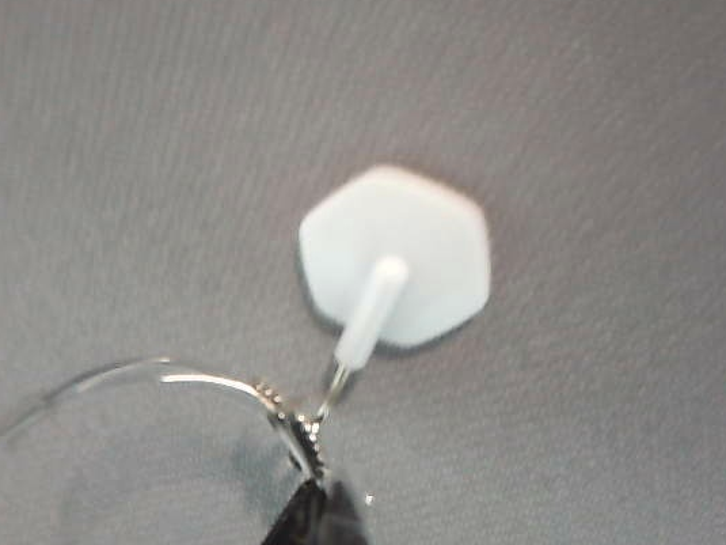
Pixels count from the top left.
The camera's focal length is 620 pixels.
| depth reading for the surface at (79, 468) (inches) | 5.2 |
| depth reading for the surface at (365, 254) (inches) | 3.8 |
| depth reading for the surface at (56, 458) (inches) | 5.2 |
| depth reading for the surface at (223, 216) (inches) | 3.9 |
